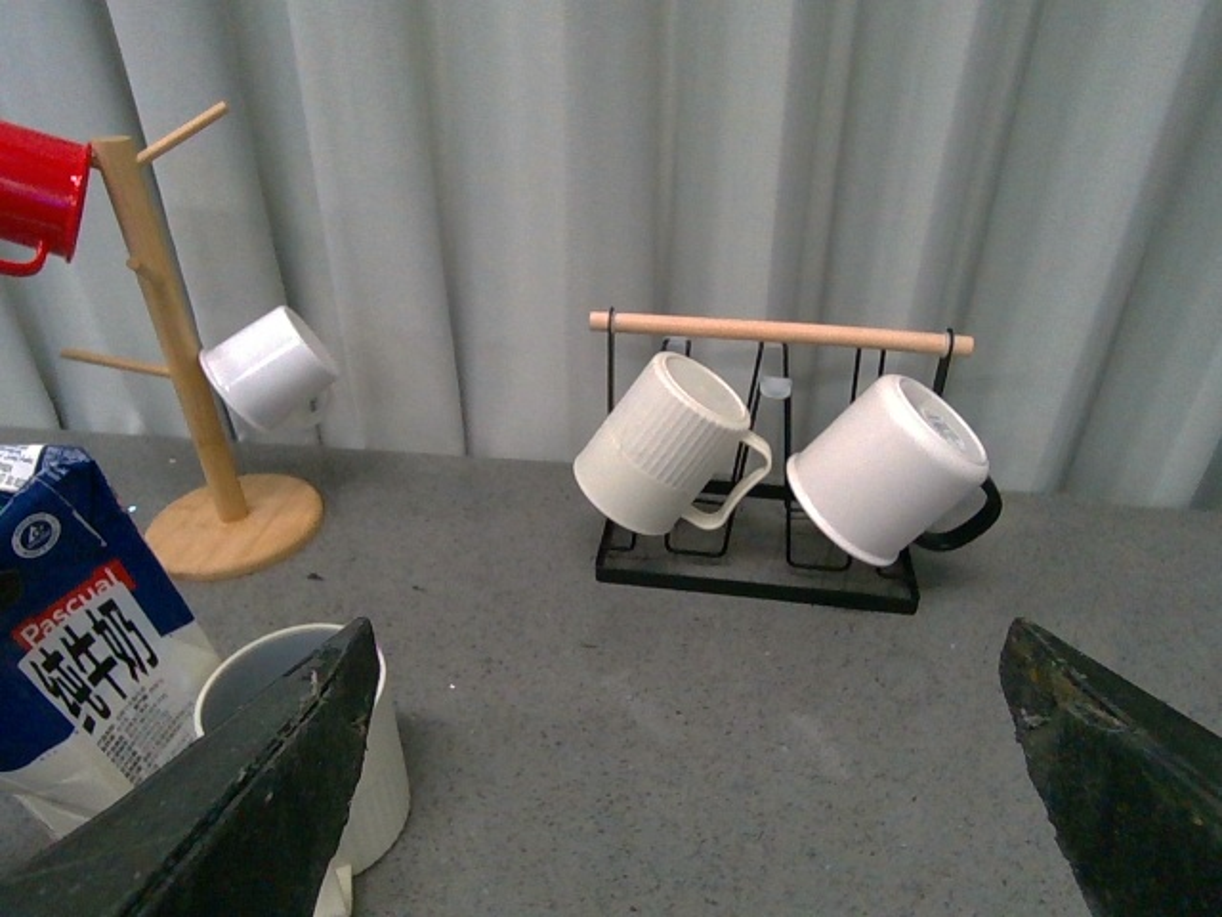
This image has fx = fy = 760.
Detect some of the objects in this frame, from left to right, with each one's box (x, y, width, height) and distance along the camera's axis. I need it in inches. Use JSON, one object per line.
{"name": "red mug", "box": [0, 120, 92, 157], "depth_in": 16.3}
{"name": "gray curtain", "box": [0, 0, 1222, 506], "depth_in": 23.0}
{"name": "blue and white carton", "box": [0, 445, 220, 394], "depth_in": 11.4}
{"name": "wooden mug tree", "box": [61, 101, 262, 480], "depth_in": 23.0}
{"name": "white mug", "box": [193, 623, 218, 294], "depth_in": 13.8}
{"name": "white mug", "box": [199, 306, 141, 126], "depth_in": 20.5}
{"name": "white mug", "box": [573, 352, 198, 183], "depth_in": 17.9}
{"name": "black dish rack", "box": [596, 311, 359, 304], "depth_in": 22.4}
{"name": "white mug", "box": [787, 374, 214, 193], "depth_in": 17.1}

